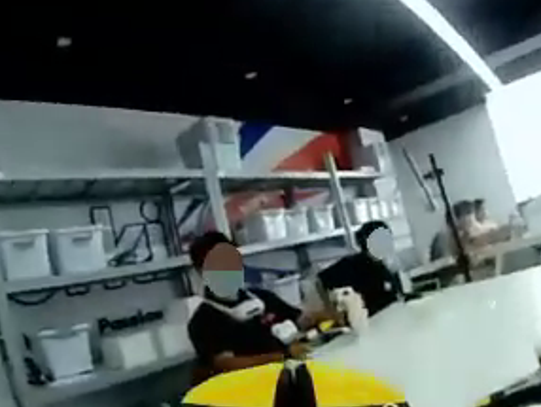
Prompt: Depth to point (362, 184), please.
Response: roughly 5042 millimeters

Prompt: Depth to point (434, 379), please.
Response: roughly 819 millimeters

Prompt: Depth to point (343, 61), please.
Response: roughly 3765 millimeters

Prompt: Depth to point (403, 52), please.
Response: roughly 3920 millimeters

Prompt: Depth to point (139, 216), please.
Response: roughly 3009 millimeters

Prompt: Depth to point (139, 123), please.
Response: roughly 3258 millimeters

